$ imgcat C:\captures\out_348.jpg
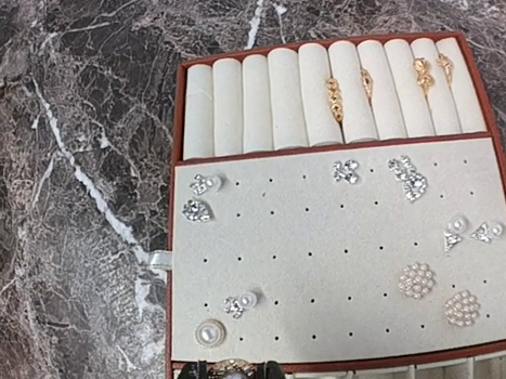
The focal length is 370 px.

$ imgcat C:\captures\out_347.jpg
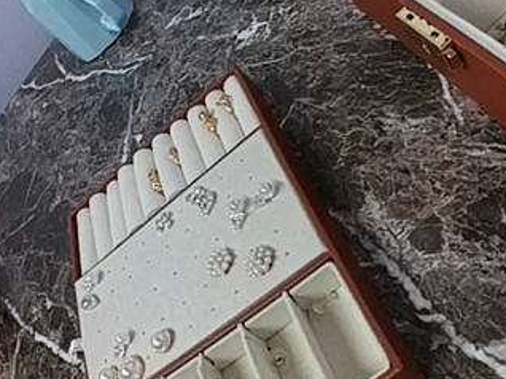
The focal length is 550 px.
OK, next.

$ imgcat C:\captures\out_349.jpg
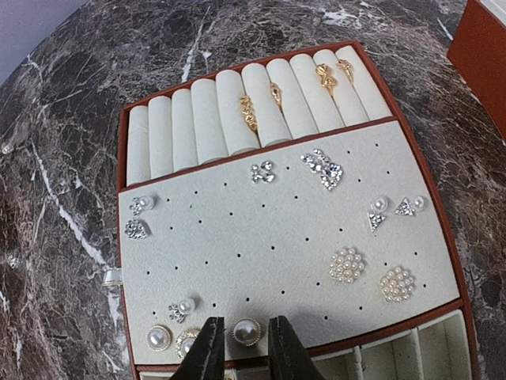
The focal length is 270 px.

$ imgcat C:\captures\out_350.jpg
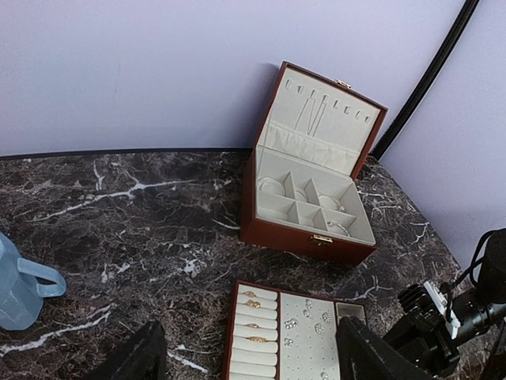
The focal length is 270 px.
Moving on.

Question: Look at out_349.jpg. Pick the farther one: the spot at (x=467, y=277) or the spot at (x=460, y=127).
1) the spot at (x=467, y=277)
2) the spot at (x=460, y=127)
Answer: 2

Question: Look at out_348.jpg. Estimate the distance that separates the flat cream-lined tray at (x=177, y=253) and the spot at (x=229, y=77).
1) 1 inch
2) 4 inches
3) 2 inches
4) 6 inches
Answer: 2

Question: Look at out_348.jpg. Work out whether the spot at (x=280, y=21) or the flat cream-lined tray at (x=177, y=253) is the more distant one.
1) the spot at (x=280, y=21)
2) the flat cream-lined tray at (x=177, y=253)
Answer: 1

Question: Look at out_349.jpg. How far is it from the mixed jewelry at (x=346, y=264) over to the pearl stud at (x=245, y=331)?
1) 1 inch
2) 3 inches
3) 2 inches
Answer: 3

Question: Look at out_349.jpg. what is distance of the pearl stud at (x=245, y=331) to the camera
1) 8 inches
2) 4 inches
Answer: 2

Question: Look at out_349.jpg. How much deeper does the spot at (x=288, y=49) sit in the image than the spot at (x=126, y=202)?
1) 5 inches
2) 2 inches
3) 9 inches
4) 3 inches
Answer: 2

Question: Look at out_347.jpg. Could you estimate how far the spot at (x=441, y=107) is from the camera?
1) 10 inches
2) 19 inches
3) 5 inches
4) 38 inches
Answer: 1

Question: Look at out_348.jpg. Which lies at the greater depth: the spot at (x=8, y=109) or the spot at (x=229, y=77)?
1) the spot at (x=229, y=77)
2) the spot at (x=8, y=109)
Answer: 2

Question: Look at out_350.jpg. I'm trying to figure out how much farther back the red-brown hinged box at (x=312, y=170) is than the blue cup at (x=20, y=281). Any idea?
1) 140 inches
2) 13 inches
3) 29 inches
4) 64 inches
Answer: 2

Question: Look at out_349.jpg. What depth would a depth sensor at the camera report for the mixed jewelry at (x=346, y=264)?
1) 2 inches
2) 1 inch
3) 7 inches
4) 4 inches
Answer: 4

